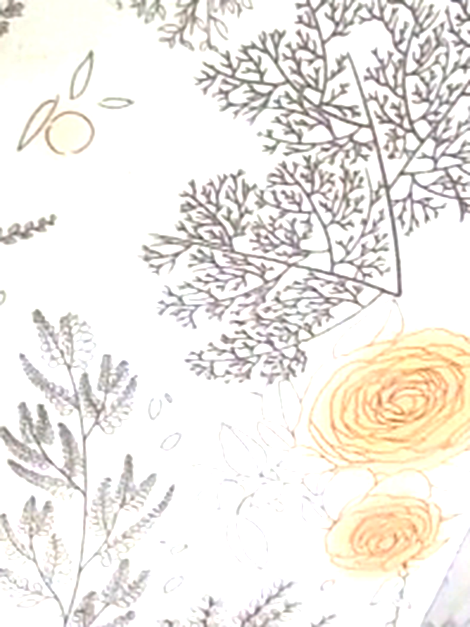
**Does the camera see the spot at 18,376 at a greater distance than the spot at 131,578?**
No

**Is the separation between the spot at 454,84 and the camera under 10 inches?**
Yes

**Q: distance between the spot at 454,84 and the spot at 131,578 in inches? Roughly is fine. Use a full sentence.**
The real-world distance between the spot at 454,84 and the spot at 131,578 is approximately 5 inches.

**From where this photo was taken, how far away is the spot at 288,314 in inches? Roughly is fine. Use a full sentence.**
The distance between the lens and the spot at 288,314 is 7 inches.

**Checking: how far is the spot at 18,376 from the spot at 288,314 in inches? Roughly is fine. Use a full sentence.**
The distance separating the spot at 18,376 and the spot at 288,314 is roughly 2 inches.

